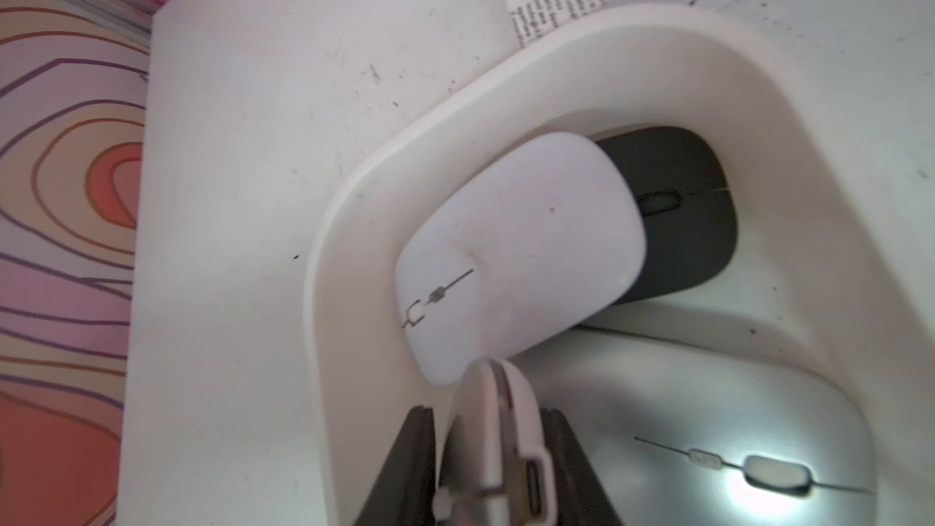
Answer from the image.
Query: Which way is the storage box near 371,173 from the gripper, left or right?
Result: Left, as far as I can tell.
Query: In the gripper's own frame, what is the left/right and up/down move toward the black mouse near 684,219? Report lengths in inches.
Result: The gripper should go 2.5 inches right and 1.3 inches up.
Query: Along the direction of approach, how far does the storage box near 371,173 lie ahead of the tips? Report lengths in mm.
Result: Around 66 millimetres forward.
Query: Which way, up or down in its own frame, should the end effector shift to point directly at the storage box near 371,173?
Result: For pointing at the storage box near 371,173, the required vertical shift in the gripper's frame is up.
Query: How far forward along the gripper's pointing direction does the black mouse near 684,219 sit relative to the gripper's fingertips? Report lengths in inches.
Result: 2.0 inches ahead.
